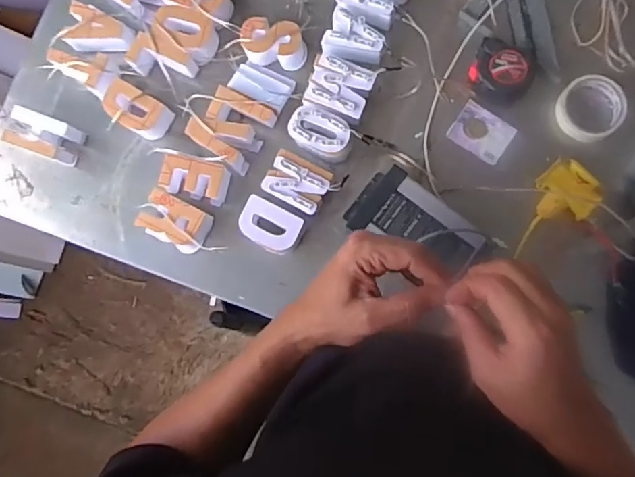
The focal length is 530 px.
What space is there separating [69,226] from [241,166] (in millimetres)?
267

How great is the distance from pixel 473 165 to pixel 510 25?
0.711 ft

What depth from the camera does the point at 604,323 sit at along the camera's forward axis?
72.5 cm

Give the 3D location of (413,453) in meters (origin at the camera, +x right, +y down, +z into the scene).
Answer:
(0.092, 0.205, 0.500)

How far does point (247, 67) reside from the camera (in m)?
0.776

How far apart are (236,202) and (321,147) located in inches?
6.03

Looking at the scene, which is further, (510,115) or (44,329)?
(44,329)

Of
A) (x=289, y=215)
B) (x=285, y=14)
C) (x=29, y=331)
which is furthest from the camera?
(x=29, y=331)

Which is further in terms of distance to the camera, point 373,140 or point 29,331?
point 29,331

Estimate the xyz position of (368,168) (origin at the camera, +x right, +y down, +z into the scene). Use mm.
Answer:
(74, -102, 766)

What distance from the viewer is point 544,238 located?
75.8 centimetres

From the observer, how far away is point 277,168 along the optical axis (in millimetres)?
728

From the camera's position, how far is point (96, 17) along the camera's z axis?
2.570ft

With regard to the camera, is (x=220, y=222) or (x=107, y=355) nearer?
(x=220, y=222)

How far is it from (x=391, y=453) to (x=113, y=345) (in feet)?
4.364

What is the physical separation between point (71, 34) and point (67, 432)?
58.84 inches

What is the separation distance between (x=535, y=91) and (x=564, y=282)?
281 mm

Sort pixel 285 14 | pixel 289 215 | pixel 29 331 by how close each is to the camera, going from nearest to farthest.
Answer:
1. pixel 289 215
2. pixel 285 14
3. pixel 29 331

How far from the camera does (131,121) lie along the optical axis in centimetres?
76.1

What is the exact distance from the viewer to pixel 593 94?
73.7 centimetres

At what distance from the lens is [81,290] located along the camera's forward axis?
1.636 meters

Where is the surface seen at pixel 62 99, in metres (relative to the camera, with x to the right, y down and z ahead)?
(-0.384, -0.209, 0.818)

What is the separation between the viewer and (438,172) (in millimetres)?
771
